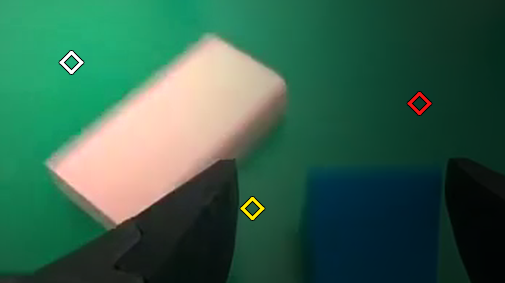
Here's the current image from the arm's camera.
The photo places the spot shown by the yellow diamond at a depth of 0.135 m.
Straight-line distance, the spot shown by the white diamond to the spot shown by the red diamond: 0.117 m.
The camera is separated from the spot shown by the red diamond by 0.155 m.
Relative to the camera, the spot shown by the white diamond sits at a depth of 0.163 m.
